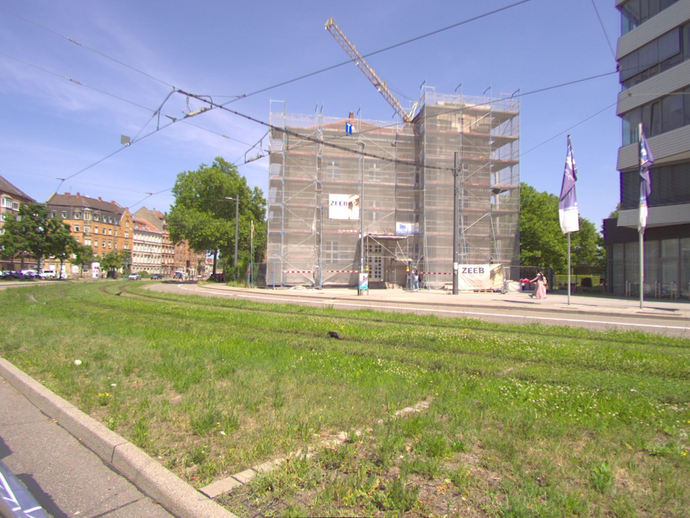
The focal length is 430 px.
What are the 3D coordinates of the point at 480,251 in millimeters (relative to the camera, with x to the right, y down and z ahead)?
(11435, -638, 36425)

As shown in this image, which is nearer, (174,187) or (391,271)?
(391,271)

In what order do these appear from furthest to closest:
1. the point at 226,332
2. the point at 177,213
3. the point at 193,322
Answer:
the point at 177,213
the point at 193,322
the point at 226,332

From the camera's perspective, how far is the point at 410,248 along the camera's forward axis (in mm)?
37519

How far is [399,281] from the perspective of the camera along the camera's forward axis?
120ft

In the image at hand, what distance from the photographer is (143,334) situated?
31.3 feet

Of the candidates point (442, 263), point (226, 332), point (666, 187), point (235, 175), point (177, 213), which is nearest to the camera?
point (226, 332)

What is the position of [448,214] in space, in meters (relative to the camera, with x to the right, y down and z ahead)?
(8.61, -3.63, 36.01)

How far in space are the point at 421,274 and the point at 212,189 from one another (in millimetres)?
38077

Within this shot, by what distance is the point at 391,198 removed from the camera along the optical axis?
36682 millimetres

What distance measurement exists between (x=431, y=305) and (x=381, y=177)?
19.7m

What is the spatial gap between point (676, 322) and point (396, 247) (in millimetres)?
22298

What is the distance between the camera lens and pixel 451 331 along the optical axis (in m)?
10.8

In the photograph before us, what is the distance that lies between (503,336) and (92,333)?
910cm

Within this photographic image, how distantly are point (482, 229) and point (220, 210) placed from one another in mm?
38353

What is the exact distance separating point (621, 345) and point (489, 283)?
22.1 m

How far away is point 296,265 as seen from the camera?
35.0 metres

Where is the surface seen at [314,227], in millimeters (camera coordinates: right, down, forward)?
(-2392, -2377, 33793)

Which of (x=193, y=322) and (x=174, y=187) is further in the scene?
(x=174, y=187)

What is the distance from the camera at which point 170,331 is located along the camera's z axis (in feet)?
33.9

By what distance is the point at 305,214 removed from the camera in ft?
116

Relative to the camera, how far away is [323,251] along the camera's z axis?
35416 mm
